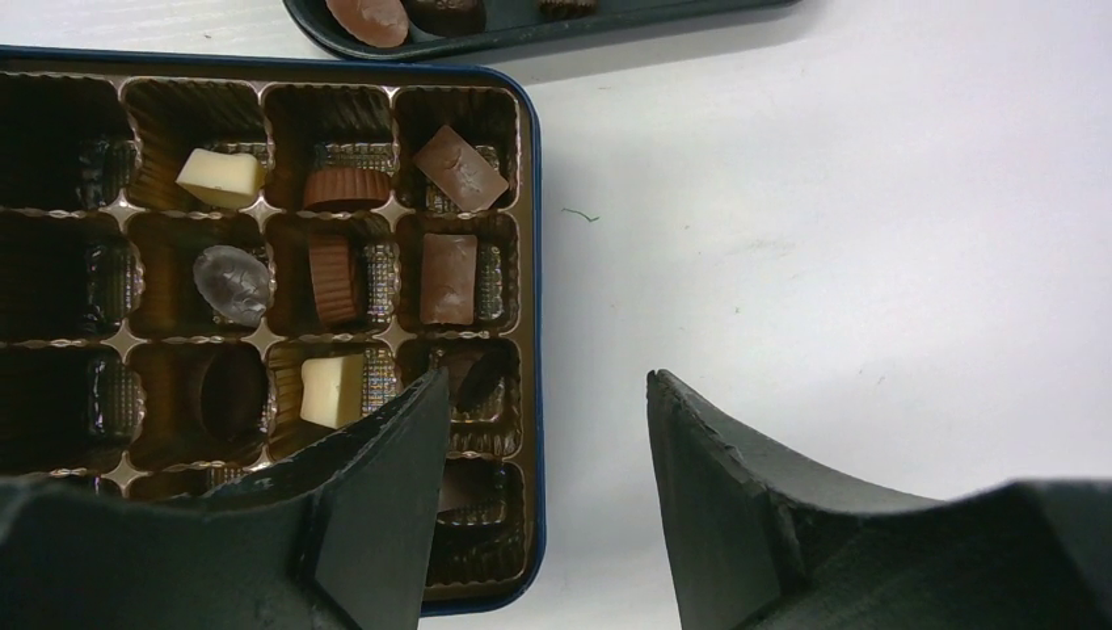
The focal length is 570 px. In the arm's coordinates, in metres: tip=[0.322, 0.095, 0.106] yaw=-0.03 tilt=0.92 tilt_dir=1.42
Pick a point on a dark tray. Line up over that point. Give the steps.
Dark tray: pixel (516, 32)
Where the gripper would land: (527, 369)
Gap right in the image ≈ -0.001 m
Gap up in the image ≈ 0.140 m
Image right, in the arm's axes = (cos(yaw), sin(yaw)) = (cos(-0.03), sin(-0.03)) = (1.000, -0.030)
Image up, in the arm's axes = (-sin(yaw), cos(yaw)) = (0.030, 1.000)
Move = gap right * image right + gap up * image up = -0.001 * (1.000, -0.030) + 0.140 * (0.030, 1.000) = (0.003, 0.140) m
Goal = tip + move = (0.322, 0.095) + (0.003, 0.140) = (0.325, 0.235) m
Length of the move = sqrt(0.003^2 + 0.140^2) = 0.140 m
Lined up before the move (within 0.02 m)? 0.140 >= 0.02, so no
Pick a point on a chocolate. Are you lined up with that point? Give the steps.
Chocolate: pixel (450, 160)
Where the gripper would land: (527, 369)
Gap right in the image ≈ -0.028 m
Gap up in the image ≈ 0.080 m
Image right, in the arm's axes = (cos(yaw), sin(yaw)) = (cos(-0.03), sin(-0.03)) = (1.000, -0.030)
Image up, in the arm's axes = (-sin(yaw), cos(yaw)) = (0.030, 1.000)
Move = gap right * image right + gap up * image up = -0.028 * (1.000, -0.030) + 0.080 * (0.030, 1.000) = (-0.026, 0.081) m
Goal = tip + move = (0.322, 0.095) + (-0.026, 0.081) = (0.296, 0.176) m
Length of the move = sqrt((-0.026)^2 + 0.081^2) = 0.085 m
Lined up (within 0.02 m)? 0.085 >= 0.02, so no
